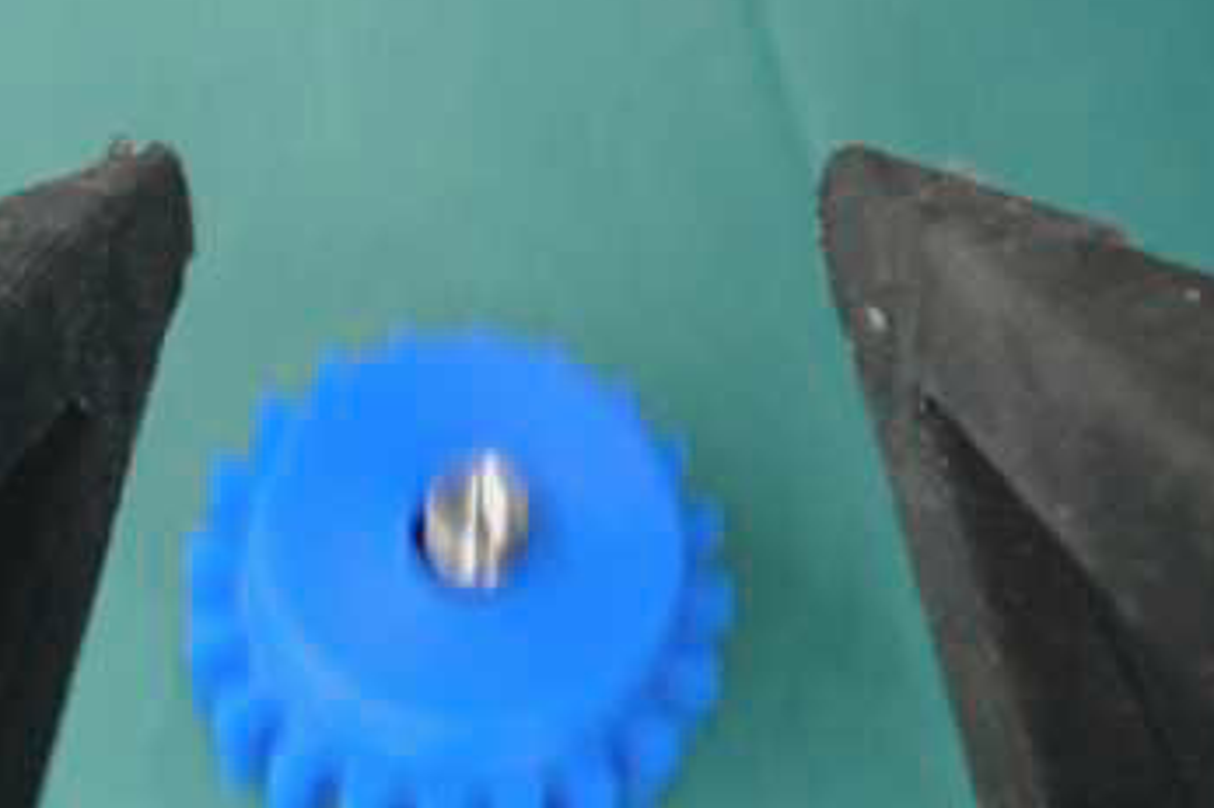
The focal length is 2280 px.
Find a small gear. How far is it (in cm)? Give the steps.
Pixel: (463, 641)
Opposite edges: (190, 596), (729, 596)
Size in pixels = 729 - 190 = 539 px
Actual size ≈ 6.2 cm
Depth = focal length * actual size / size in pixels = 2280 * 6.2 / 539 = 26.2 cm
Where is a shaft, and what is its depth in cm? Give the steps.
Pixel: (477, 515)
Opposite edges: (472, 456), (472, 589)
Size in pixels = 589 - 456 = 133 px
Actual size ≈ 1.5 cm
Depth = focal length * actual size / size in pixels = 2280 * 1.5 / 133 = 25.7 cm
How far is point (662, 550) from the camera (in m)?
0.253
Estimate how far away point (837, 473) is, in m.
0.309
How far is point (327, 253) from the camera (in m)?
0.319
